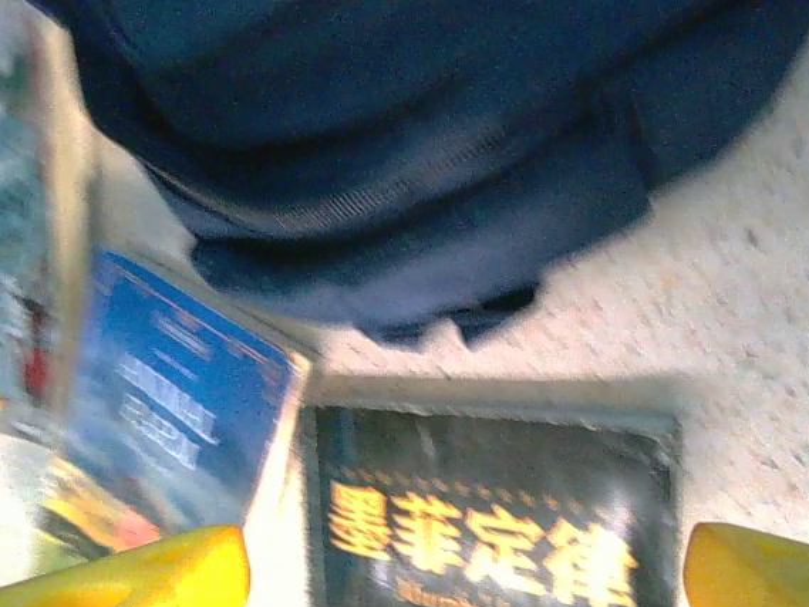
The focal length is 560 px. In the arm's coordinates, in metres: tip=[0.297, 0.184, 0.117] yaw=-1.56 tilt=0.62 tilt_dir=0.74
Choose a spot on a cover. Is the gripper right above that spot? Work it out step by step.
Cover: at (498, 548)
Where the gripper would land: (587, 453)
Gap right in the picture: about -0.031 m
Gap up in the picture: about -0.035 m
Picture right, in the arm's axes = (cos(yaw), sin(yaw)) = (cos(-1.56), sin(-1.56)) = (0.011, -1.000)
Picture up, in the arm's axes = (-sin(yaw), cos(yaw)) = (1.000, 0.011)
Move = gap right * picture right + gap up * picture up = -0.031 * (0.011, -1.000) + (-0.035) * (1.000, 0.011) = (-0.035, 0.031) m
Target = tip + move = (0.297, 0.184) + (-0.035, 0.031) = (0.262, 0.215) m
Length of the move = sqrt((-0.035)^2 + 0.031^2) = 0.047 m
Lined up (within 0.02 m)? 0.047 >= 0.02, so no
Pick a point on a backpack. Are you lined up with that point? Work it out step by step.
Backpack: at (377, 167)
Where the gripper would land: (587, 453)
Gap right in the picture: about -0.042 m
Gap up in the picture: about 0.081 m
Picture right, in the arm's axes = (cos(yaw), sin(yaw)) = (cos(-1.56), sin(-1.56)) = (0.011, -1.000)
Picture up, in the arm's axes = (-sin(yaw), cos(yaw)) = (1.000, 0.011)
Move = gap right * picture right + gap up * picture up = -0.042 * (0.011, -1.000) + 0.081 * (1.000, 0.011) = (0.081, 0.043) m
Target = tip + move = (0.297, 0.184) + (0.081, 0.043) = (0.378, 0.227) m
Length of the move = sqrt(0.081^2 + 0.043^2) = 0.092 m
Lined up (within 0.02 m)? 0.092 >= 0.02, so no
